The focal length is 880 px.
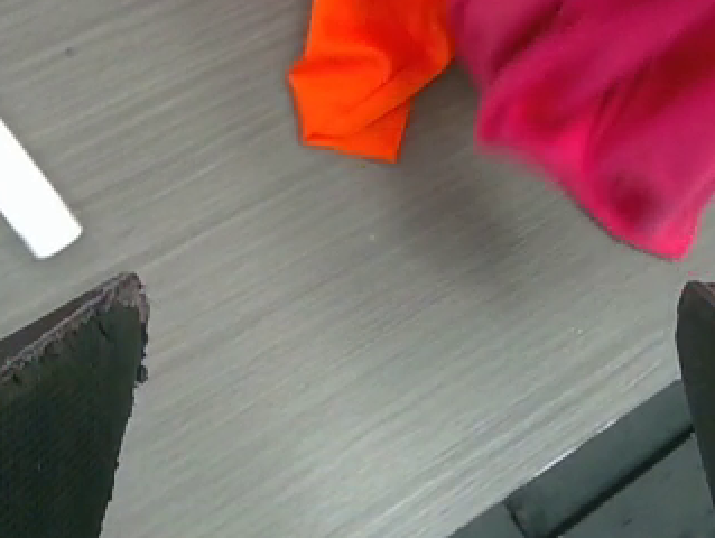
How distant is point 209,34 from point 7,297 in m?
0.204

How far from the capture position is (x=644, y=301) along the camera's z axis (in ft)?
1.853

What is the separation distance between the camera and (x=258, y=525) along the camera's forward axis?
0.508 meters

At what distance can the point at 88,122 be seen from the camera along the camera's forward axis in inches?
21.82

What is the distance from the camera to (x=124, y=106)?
55.9 centimetres

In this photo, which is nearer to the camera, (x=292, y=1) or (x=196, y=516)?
(x=196, y=516)

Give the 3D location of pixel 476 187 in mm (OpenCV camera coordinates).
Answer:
(78, -54, 571)

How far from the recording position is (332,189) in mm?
560

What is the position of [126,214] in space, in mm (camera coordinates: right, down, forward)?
(-138, -34, 543)

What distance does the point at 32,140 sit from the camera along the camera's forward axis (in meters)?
0.548

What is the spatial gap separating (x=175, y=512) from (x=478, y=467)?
0.566 feet

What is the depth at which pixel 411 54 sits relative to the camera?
556 mm

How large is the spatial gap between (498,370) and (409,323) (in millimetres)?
62

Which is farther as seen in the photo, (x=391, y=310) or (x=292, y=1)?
(x=292, y=1)

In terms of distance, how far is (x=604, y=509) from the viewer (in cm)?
53.0

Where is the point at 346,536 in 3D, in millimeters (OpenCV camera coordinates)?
(-5, 149, 512)

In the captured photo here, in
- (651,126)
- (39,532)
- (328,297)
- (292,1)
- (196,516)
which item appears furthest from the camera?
(292,1)

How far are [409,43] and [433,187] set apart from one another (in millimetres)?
94

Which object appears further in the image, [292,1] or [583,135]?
[292,1]

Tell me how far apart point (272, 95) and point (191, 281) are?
132 millimetres

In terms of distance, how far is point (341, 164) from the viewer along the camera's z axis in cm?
56.5

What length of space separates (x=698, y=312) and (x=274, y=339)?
41.0 centimetres

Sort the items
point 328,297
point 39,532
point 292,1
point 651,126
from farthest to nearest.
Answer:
point 292,1 → point 328,297 → point 651,126 → point 39,532
